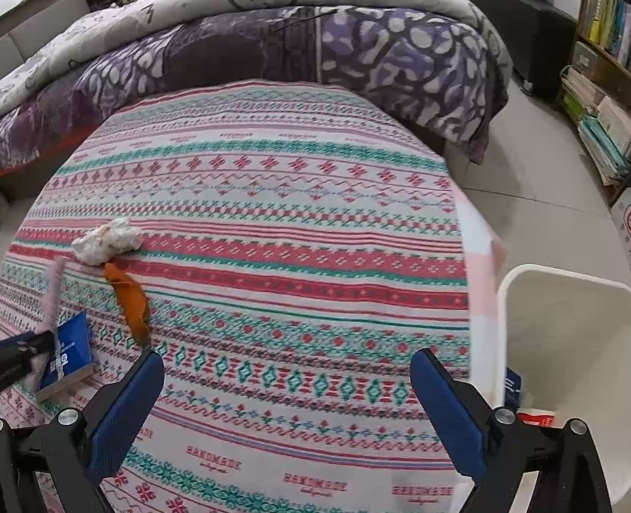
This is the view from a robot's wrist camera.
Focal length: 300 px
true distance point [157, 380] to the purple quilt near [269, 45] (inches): 18.4
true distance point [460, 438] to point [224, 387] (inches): 6.6
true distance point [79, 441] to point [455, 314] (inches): 8.9
